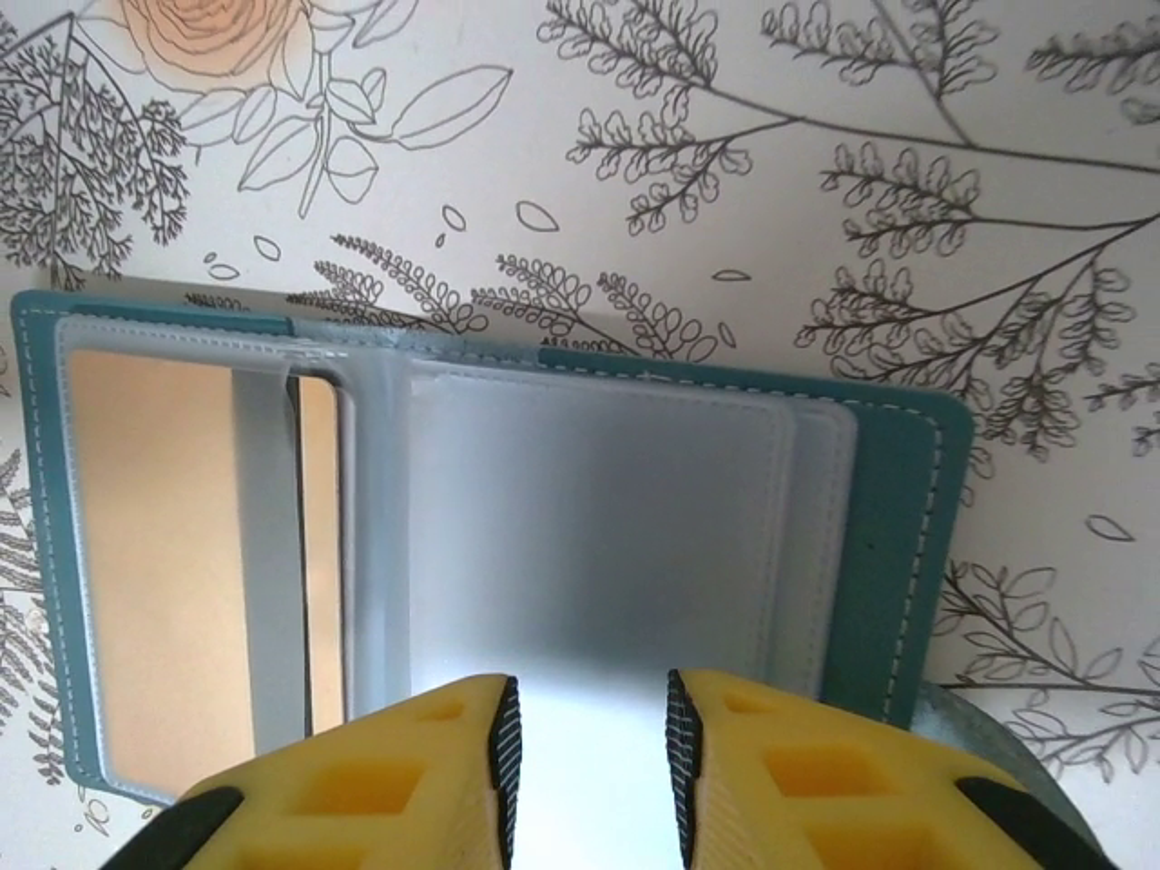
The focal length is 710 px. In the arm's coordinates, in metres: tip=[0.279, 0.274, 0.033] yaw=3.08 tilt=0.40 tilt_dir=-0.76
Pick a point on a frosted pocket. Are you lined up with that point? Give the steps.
Frosted pocket: at (599, 510)
Spot straight below the gripper: (623, 652)
Error right in the picture ≈ -0.003 m
Error up in the picture ≈ 0.022 m
Picture right, in the arm's axes = (cos(yaw), sin(yaw)) = (cos(3.08), sin(3.08)) = (-0.998, 0.062)
Picture up, in the arm's axes = (-sin(yaw), cos(yaw)) = (-0.062, -0.998)
Move = error right * picture right + error up * picture up = -0.003 * (-0.998, 0.062) + 0.022 * (-0.062, -0.998) = (0.002, -0.022) m
Target = tip + move = (0.279, 0.274) + (0.002, -0.022) = (0.281, 0.252) m
Length of the move = sqrt(0.002^2 + (-0.022)^2) = 0.022 m
Lined up (within 0.02 m)? 0.022 >= 0.02, so no
